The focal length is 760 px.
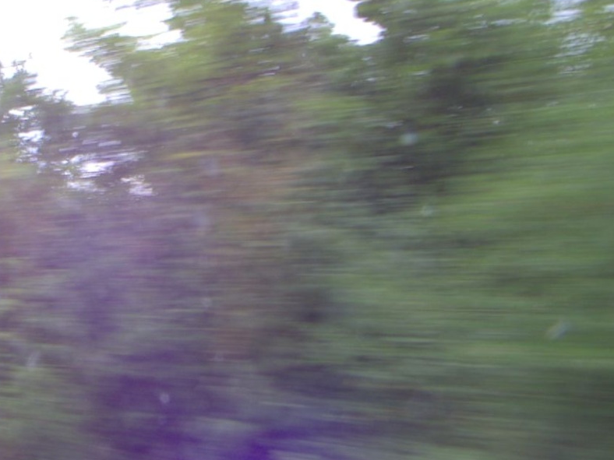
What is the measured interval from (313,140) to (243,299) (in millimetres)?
2098

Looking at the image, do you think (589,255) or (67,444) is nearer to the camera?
(589,255)

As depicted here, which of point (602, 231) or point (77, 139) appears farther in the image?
point (77, 139)

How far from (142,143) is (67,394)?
1.86 meters

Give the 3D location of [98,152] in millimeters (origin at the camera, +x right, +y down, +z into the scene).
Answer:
(-1630, -605, 5935)

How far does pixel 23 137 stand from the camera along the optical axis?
5120mm

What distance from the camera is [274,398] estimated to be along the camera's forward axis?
4205 mm

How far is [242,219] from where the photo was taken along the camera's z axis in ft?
15.0

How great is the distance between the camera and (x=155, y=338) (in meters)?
4.32

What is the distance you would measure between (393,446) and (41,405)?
190 cm

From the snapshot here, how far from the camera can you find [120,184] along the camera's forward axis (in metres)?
5.49

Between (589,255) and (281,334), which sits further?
(281,334)

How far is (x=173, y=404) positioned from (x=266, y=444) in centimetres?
77

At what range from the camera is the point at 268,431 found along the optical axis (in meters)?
3.95

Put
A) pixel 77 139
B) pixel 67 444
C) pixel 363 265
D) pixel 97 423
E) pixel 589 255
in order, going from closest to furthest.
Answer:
pixel 589 255 → pixel 363 265 → pixel 67 444 → pixel 97 423 → pixel 77 139

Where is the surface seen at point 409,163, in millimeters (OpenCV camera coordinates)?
(798, -509, 6679)

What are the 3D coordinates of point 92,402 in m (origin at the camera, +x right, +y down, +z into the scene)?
(-1.33, 1.03, 4.61)

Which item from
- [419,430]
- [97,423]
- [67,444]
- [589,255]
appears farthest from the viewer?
[97,423]

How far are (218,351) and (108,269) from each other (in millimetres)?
785

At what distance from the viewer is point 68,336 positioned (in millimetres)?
4498

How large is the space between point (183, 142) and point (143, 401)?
6.48 feet

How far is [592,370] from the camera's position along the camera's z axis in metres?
2.51

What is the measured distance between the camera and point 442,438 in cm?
366
